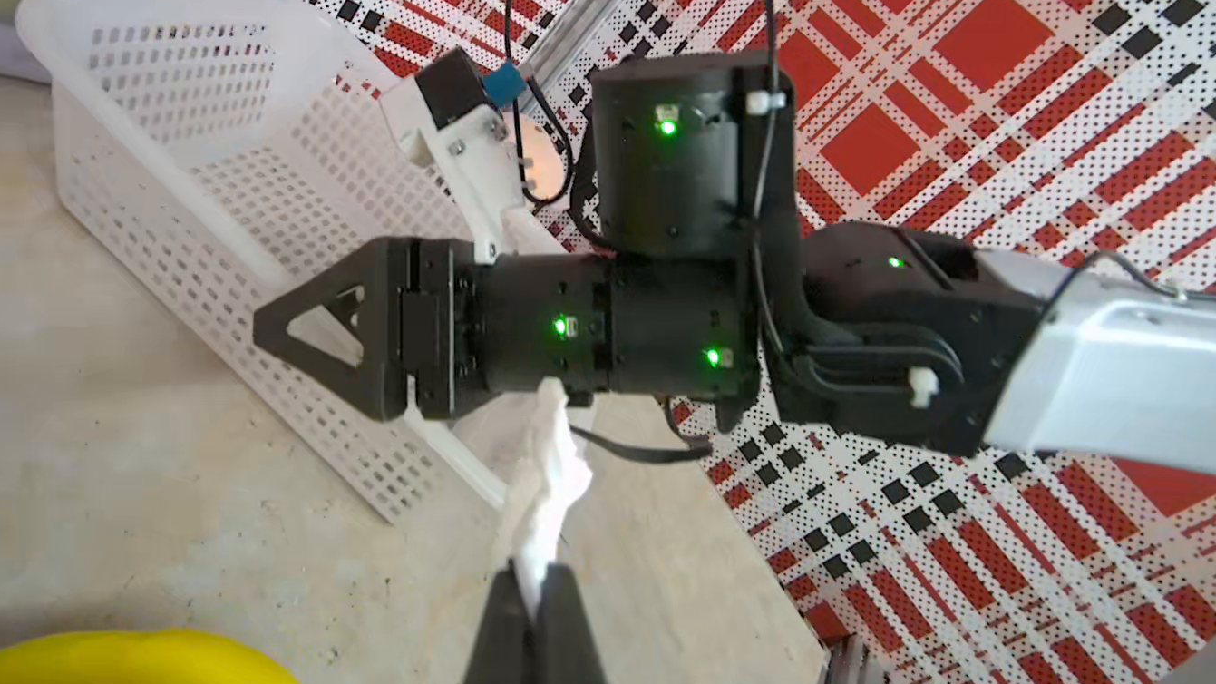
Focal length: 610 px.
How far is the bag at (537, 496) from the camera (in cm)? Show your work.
Real size ≈ 1.1 cm
Edges: (507, 489), (572, 506)
Apparent size = √((572 - 507)² + (506 - 489)²) = 67 px
Depth = focal length · real size / apparent size = 610 · 1.1 / 67 = 10.0 cm
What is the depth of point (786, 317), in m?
0.22
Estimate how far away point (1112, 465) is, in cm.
55.4
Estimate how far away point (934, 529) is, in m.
0.63
